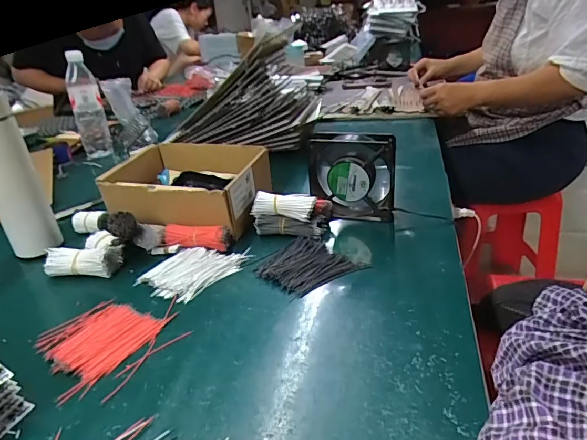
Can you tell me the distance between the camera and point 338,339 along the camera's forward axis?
16.25 inches

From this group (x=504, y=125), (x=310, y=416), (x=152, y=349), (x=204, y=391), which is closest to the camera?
(x=310, y=416)

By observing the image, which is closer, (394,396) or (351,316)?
(394,396)

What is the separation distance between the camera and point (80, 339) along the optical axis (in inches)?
17.37

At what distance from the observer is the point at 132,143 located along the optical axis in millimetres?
1118

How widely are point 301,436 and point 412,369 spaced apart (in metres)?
0.115

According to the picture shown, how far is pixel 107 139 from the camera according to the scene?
3.557 feet

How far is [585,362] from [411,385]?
135mm

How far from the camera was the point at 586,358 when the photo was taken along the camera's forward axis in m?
0.263

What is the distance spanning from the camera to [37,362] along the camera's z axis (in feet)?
1.399

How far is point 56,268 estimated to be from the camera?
1.830ft

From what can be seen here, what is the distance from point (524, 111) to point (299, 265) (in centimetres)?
80.6

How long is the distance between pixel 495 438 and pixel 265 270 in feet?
1.041

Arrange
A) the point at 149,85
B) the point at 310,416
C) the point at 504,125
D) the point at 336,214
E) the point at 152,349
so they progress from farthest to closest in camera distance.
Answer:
1. the point at 149,85
2. the point at 504,125
3. the point at 336,214
4. the point at 152,349
5. the point at 310,416

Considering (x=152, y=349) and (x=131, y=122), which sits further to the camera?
(x=131, y=122)

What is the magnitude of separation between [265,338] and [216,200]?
22.8 centimetres

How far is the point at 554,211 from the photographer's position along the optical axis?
1.190 meters

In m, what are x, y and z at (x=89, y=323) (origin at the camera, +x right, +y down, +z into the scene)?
(-0.230, 0.116, 0.470)

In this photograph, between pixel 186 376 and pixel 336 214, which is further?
pixel 336 214

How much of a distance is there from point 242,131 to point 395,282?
0.544 metres

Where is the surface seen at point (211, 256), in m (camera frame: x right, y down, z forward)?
(-0.110, 0.049, 0.564)

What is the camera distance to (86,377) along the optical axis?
0.400 metres

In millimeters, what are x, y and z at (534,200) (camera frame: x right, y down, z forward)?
(667, -55, 1159)
